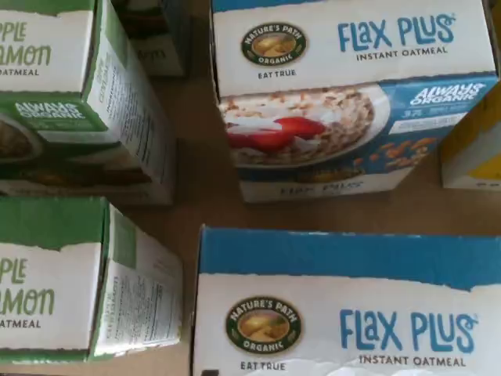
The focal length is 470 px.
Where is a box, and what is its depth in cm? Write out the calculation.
Position in the image: (91, 289)
Opposite edges: (91, 198), (91, 359)
Apparent size = 359 - 198 = 161 px
True size ≈ 6.4 cm
Distance from the camera = focal length · true size / apparent size = 470 · 6.4 / 161 = 18.7 cm
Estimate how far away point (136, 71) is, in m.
0.283
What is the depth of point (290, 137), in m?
0.250
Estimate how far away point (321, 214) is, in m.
0.398
